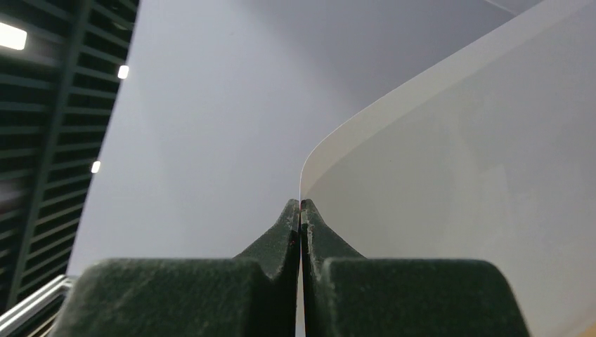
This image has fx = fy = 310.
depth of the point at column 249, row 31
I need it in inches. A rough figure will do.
28 inches
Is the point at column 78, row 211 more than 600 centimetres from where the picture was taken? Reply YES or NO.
NO
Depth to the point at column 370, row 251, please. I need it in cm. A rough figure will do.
22 centimetres
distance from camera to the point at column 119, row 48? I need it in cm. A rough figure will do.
256 centimetres
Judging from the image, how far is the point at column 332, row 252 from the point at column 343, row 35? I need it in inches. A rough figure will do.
29 inches
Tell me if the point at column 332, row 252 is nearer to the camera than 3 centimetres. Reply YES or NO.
NO
